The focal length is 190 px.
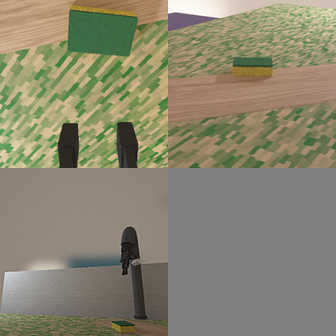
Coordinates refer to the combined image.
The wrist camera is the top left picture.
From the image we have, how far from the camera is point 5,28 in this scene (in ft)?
1.147

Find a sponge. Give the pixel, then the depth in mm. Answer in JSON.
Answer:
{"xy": [101, 31], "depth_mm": 315}

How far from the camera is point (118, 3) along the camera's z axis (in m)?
0.319

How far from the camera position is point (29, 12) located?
1.086 ft

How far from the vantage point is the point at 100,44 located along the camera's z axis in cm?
32.9

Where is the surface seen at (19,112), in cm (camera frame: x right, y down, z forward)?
(-15.3, 6.5, 47.8)

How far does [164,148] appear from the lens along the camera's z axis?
0.563 m

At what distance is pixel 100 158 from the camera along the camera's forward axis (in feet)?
1.938

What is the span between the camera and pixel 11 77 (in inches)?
16.40

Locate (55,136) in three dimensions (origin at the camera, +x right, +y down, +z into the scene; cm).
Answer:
(-7.3, 13.5, 53.0)

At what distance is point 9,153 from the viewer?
1.881 ft
